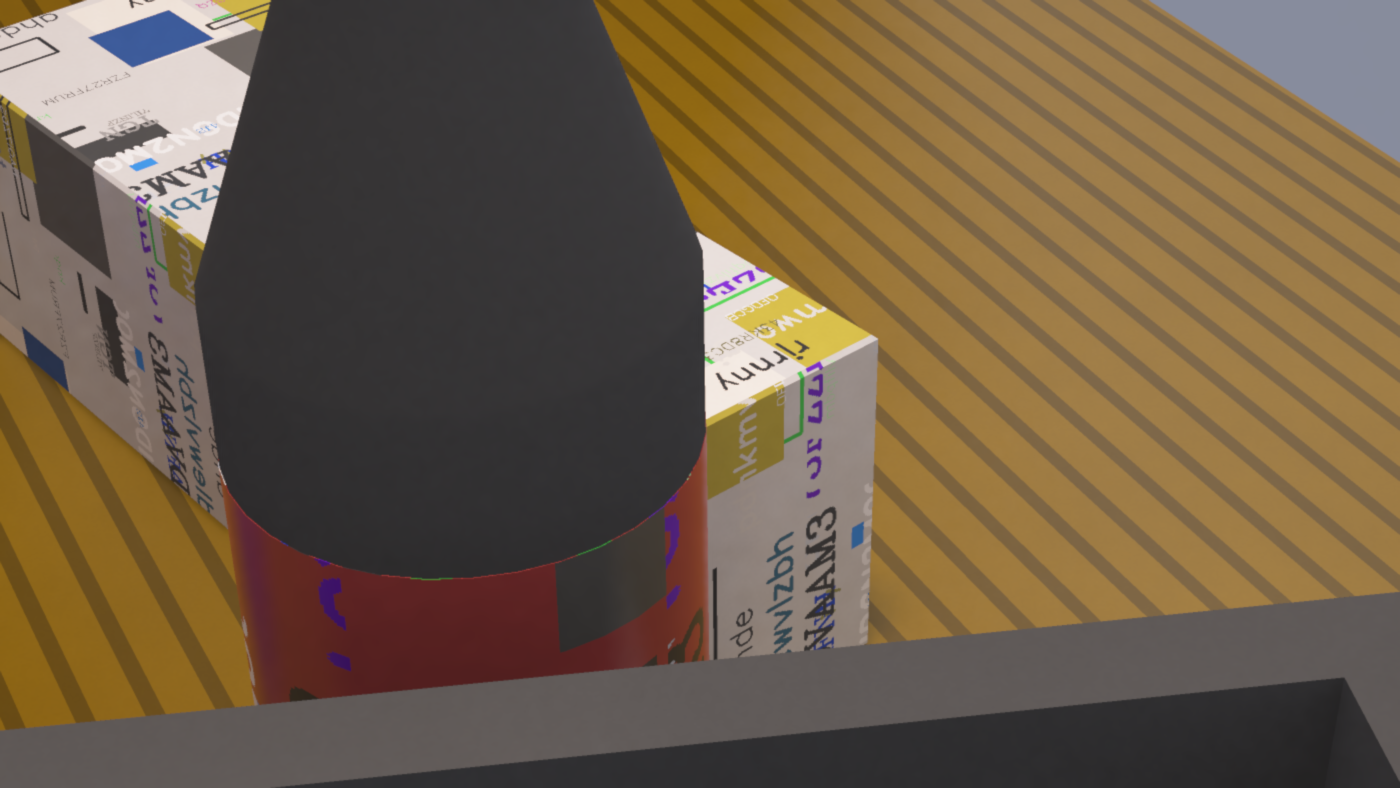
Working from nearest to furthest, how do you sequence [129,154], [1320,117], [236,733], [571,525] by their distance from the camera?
1. [236,733]
2. [571,525]
3. [129,154]
4. [1320,117]

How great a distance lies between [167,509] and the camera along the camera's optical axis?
0.48 meters

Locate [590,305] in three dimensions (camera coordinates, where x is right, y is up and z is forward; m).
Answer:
(-0.012, 0.010, 0.272)

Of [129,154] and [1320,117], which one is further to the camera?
[1320,117]

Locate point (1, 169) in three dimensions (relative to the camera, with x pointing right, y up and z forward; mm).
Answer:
(-139, 45, 496)

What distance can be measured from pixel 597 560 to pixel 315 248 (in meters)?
0.05

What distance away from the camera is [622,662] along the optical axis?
29.9 cm

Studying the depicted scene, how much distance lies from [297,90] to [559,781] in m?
0.08

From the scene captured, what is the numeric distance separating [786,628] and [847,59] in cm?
24.4

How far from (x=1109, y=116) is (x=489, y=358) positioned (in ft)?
1.21

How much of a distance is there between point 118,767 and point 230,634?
8.21 inches

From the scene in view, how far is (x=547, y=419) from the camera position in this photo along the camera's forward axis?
27.3cm

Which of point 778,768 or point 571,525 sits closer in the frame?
point 778,768

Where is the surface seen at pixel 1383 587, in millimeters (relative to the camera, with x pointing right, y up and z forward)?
(126, -36, 460)

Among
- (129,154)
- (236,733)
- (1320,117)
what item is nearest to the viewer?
(236,733)

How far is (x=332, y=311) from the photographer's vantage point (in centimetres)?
26.8

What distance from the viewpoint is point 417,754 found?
24.7 cm

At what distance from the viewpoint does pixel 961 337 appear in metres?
0.53

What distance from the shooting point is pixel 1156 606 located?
1.496 feet

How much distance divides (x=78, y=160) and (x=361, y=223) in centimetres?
21.5

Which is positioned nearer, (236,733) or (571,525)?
(236,733)

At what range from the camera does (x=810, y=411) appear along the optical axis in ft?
1.33

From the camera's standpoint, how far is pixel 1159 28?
2.129 ft
